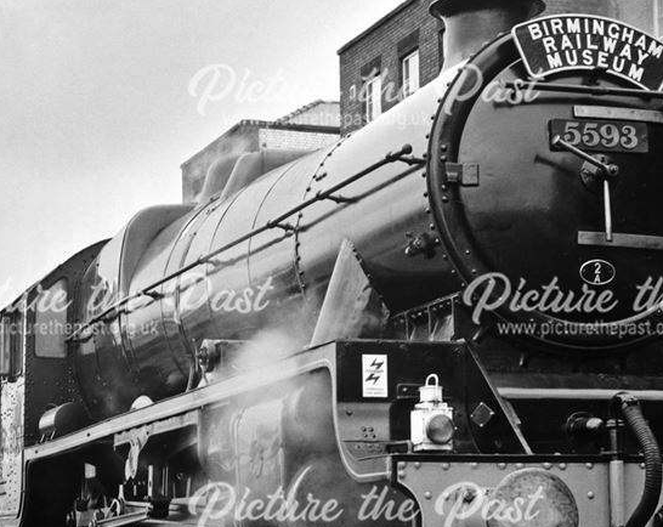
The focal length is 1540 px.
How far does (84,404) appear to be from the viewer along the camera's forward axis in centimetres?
1188

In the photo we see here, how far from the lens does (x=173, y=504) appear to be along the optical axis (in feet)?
29.1

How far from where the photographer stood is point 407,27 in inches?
915

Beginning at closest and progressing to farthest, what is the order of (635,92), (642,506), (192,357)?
(642,506) → (635,92) → (192,357)

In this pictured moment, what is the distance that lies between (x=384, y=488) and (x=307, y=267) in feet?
6.07

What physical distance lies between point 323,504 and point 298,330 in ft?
4.68

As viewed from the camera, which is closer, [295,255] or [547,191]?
[547,191]

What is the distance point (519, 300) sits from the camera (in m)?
6.50

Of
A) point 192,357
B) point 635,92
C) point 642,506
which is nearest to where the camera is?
point 642,506

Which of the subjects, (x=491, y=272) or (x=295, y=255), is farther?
(x=295, y=255)

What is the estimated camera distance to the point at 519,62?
264 inches

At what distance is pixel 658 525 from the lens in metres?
5.81

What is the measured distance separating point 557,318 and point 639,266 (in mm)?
447

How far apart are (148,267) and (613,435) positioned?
17.8 ft

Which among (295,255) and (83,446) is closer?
(295,255)

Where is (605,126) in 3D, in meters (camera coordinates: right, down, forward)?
(1.18, -0.59, 6.66)

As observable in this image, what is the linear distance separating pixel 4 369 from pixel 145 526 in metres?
3.87

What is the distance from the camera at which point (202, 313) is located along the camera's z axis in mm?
9110

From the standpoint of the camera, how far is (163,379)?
9958 mm

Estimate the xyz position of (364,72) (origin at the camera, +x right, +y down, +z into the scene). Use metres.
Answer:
(0.54, -3.06, 24.73)

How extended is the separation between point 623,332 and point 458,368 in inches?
32.4

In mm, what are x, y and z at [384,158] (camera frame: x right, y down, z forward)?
(236, -469, 6895)

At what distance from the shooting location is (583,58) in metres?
6.74
